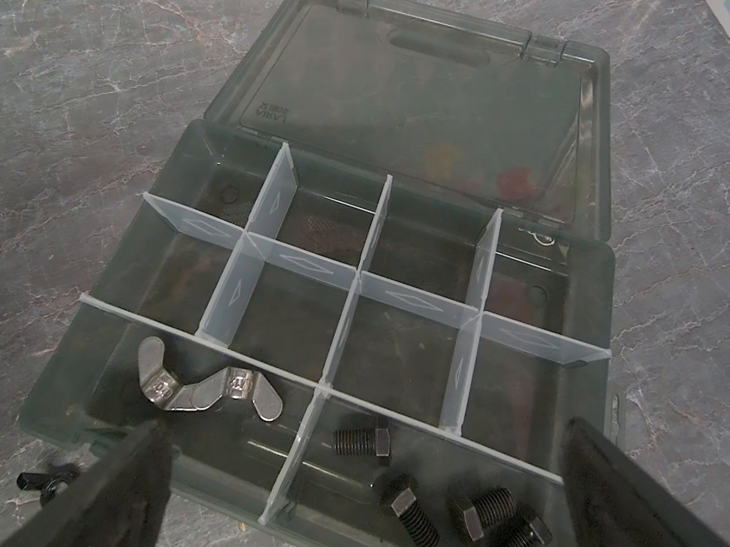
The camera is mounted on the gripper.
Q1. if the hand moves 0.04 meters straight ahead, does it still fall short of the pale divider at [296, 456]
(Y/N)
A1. Y

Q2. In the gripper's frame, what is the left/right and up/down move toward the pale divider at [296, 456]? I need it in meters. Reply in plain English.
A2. To center the pale divider at [296, 456] on the tool axis, the gripper moves 0.04 meters to the left and 0.11 meters down.

